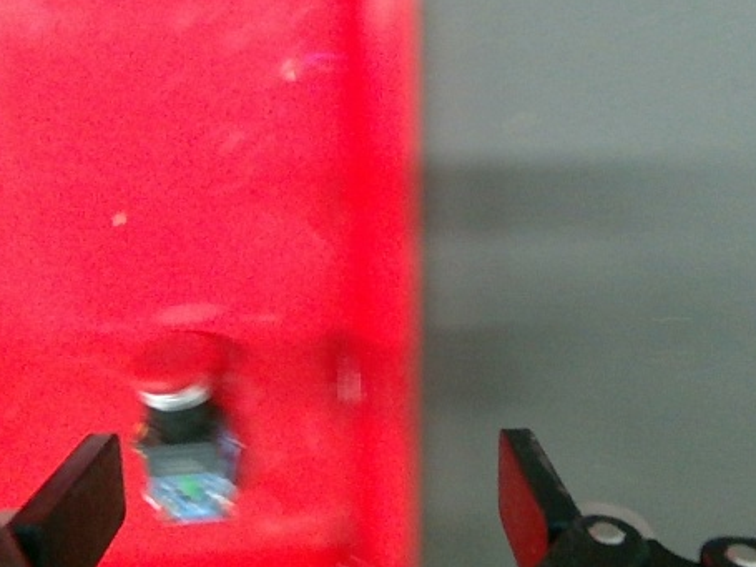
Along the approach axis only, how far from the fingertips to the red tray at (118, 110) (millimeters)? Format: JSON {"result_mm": 94}
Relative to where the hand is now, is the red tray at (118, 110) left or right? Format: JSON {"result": "left"}
